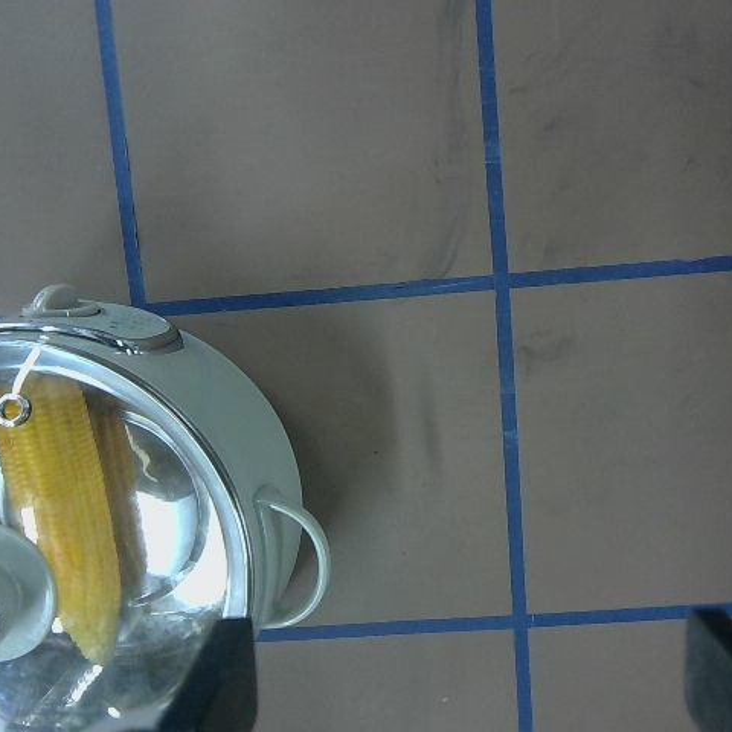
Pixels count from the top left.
How far to the side of the end effector does the corn at column 66, row 505 lie? Reply in plain English.
Close to 20.9 cm left.

By how much should the gripper move forward to bring its tips level with the corn at column 66, row 505? Reply in plain English.
I'd say 23.8 cm.

